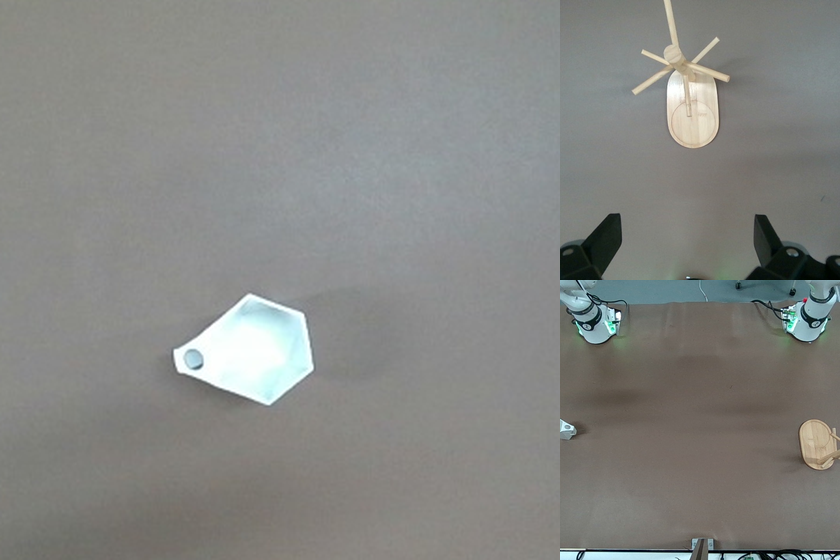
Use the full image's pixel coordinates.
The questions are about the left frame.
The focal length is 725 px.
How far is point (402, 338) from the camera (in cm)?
66.2
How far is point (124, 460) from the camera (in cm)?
67.5
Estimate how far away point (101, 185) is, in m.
0.64
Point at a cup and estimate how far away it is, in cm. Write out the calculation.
Location: (249, 348)
Edges: (204, 330), (312, 368)
Apparent size = sqrt((312 - 204)^2 + (368 - 330)^2) = 114 px
Actual size ≈ 10.5 cm
Depth = focal length * actual size / apparent size = 725 * 10.5 / 114 = 66.8 cm
